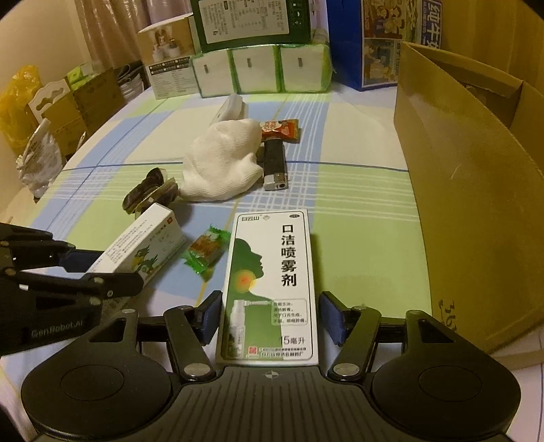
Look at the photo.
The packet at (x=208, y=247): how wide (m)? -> 0.025 meters
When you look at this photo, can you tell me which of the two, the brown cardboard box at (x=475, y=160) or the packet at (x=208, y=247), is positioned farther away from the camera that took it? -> The packet
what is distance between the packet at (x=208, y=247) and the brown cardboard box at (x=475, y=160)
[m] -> 0.196 meters
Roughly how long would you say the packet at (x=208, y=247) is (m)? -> 0.042 meters
